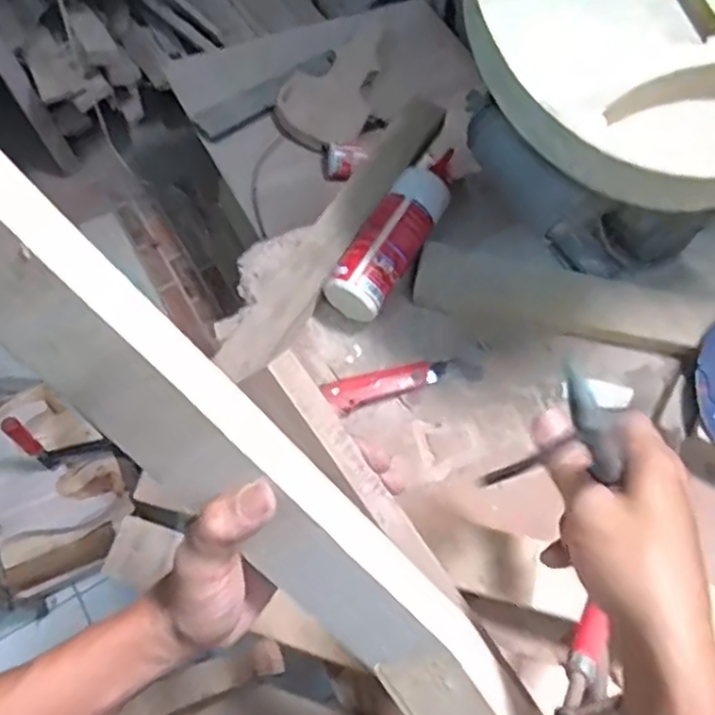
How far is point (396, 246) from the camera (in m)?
0.766
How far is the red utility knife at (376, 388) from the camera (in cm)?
74.7
